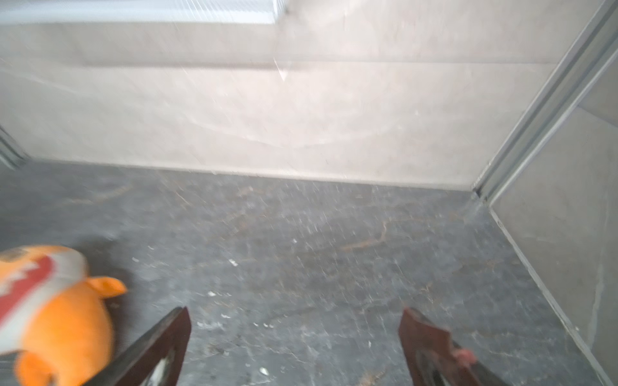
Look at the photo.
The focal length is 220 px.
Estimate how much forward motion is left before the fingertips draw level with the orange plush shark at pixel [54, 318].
9.1 centimeters
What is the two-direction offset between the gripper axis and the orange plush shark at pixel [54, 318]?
Left by 26.9 centimeters, down by 13.4 centimeters
